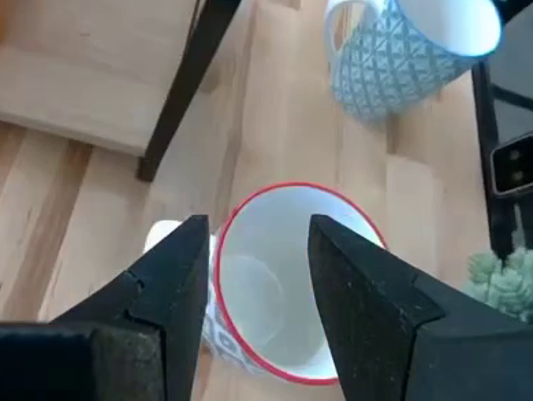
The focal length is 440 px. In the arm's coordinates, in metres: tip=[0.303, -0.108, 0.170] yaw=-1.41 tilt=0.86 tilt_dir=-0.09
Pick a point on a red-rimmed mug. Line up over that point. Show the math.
Red-rimmed mug: pixel (243, 341)
Spot straight below the gripper: (160, 325)
Error right in the image ≈ 0.020 m
Error up in the image ≈ -0.018 m
Image right, in the arm's axes = (cos(yaw), sin(yaw)) = (cos(-1.41), sin(-1.41)) = (0.160, -0.987)
Image up, in the arm's axes = (-sin(yaw), cos(yaw)) = (0.987, 0.160)
Move = error right * image right + error up * image up = 0.020 * (0.160, -0.987) + (-0.018) * (0.987, 0.160) = (-0.015, -0.023) m
New position = tip + move = (0.303, -0.108) + (-0.015, -0.023) = (0.288, -0.131) m
Distance to move = sqrt((-0.015)^2 + (-0.023)^2) = 0.027 m
Already lined up (within 0.02 m)? 0.027 >= 0.02, so no
